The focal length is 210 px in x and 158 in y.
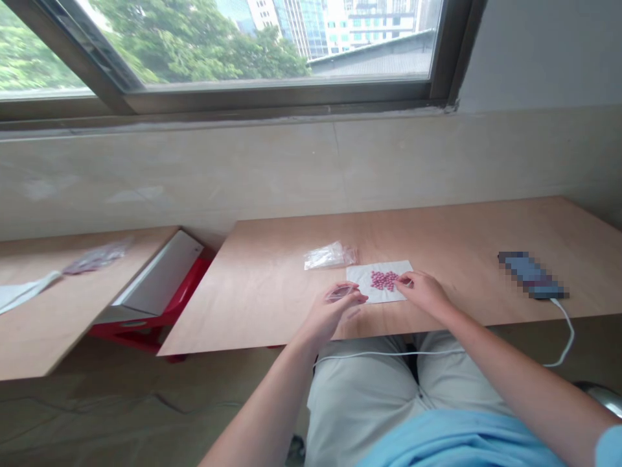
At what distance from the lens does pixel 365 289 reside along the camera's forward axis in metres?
0.489

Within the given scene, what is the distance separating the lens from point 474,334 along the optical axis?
0.908 ft

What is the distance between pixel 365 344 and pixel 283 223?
0.544 meters

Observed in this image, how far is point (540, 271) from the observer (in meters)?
0.373

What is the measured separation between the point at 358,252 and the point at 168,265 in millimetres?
580

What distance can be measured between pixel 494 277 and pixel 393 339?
0.321 meters

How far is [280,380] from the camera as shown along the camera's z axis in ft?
1.017

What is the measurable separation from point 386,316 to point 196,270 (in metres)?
0.738

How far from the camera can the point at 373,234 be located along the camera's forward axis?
0.643 metres

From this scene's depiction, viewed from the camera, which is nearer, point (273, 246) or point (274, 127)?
point (274, 127)

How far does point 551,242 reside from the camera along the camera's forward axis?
442mm

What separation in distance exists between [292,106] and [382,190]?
0.364m

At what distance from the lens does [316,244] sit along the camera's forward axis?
2.190 ft

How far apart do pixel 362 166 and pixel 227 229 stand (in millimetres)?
565

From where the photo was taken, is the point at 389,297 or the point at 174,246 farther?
the point at 174,246

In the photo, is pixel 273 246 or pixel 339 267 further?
pixel 273 246

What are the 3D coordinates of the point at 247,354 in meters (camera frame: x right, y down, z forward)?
(-0.238, 0.638, 0.929)

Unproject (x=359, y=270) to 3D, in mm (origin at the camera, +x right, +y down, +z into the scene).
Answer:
(126, 129, 537)

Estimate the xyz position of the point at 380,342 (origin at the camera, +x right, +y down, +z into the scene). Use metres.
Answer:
(0.154, 0.327, 0.447)

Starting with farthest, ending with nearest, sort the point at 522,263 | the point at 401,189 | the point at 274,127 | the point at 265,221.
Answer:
1. the point at 265,221
2. the point at 401,189
3. the point at 274,127
4. the point at 522,263

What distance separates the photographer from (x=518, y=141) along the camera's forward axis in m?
0.467

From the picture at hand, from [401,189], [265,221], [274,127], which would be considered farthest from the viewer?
[265,221]

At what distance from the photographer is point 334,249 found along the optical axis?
58.5 centimetres
